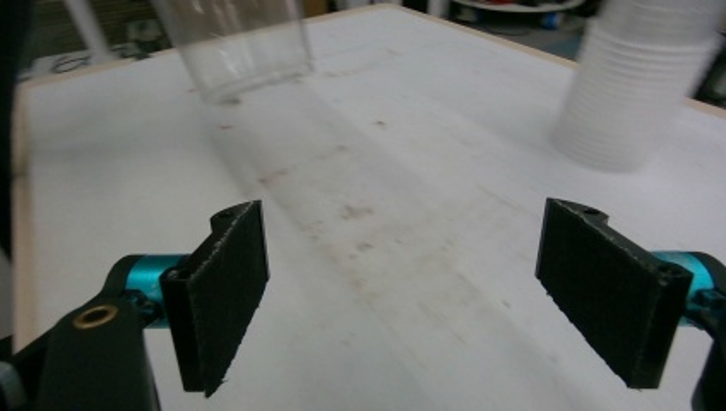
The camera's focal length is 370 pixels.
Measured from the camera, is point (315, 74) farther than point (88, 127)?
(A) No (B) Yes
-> (B)
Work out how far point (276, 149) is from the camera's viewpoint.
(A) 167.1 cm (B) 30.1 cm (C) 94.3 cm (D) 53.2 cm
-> (B)
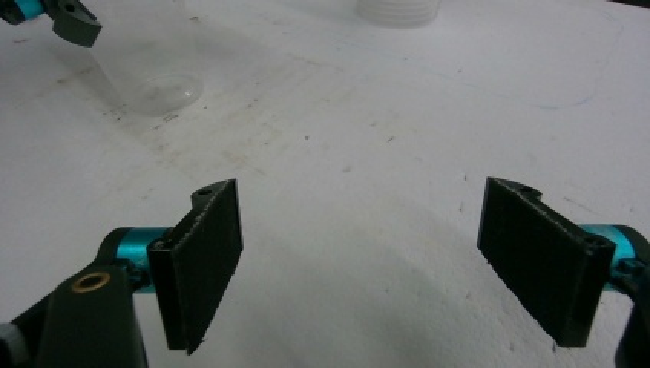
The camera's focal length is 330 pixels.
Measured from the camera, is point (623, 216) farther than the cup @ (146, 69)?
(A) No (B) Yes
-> (A)
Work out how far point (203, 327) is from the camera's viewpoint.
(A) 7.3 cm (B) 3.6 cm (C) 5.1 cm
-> (A)
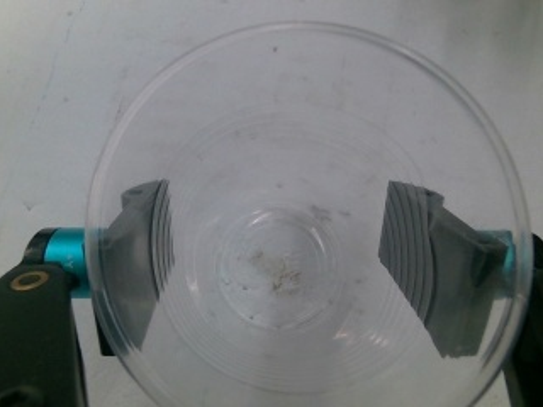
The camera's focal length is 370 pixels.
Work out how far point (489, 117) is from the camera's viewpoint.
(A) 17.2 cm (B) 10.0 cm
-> (A)
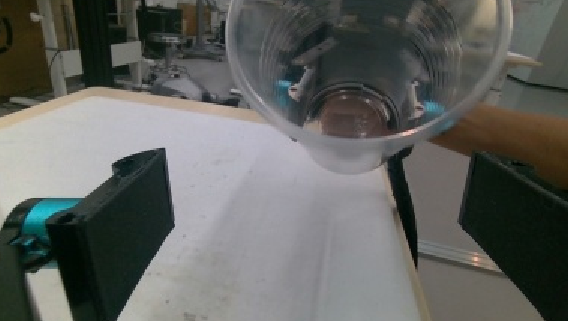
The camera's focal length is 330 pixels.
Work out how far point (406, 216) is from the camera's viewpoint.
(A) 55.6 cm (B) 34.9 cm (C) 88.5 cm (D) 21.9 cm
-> (B)
